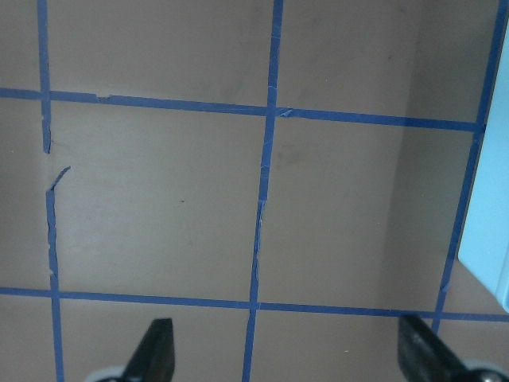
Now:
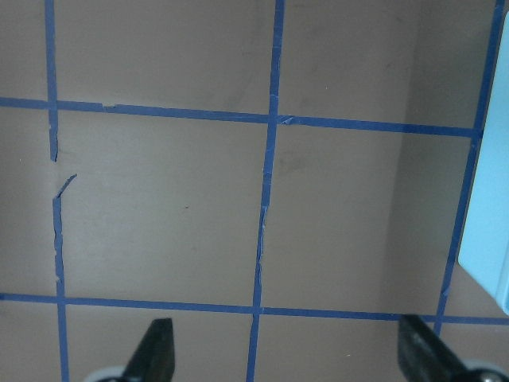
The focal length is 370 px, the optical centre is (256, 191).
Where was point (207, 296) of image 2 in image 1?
[204, 291]
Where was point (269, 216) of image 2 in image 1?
[266, 211]
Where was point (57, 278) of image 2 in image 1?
[51, 272]
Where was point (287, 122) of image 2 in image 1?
[286, 115]
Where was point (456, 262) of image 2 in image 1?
[456, 258]
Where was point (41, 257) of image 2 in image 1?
[35, 250]
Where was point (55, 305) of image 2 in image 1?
[49, 299]
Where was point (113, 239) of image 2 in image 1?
[108, 232]
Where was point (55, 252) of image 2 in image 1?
[48, 246]
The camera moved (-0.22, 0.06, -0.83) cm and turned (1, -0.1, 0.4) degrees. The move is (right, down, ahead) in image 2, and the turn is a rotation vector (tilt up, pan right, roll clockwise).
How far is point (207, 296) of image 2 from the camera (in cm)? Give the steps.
Same point in image 1: (204, 291)
Lens distortion: small
Without the rotation = (204, 291) rotated by (-1, 0.1, -0.4) degrees = (205, 298)
Parallax in x = 205 - 207 = -2 px, too small to triangulate
Depth ~ 46.8 cm
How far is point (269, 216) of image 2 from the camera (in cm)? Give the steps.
Same point in image 1: (266, 211)
Lens distortion: small
Without the rotation = (266, 211) rotated by (-1, 0.1, -0.4) degrees = (267, 217)
Parallax in x = 267 - 269 = -2 px, too small to triangulate
Depth ~ 44.7 cm
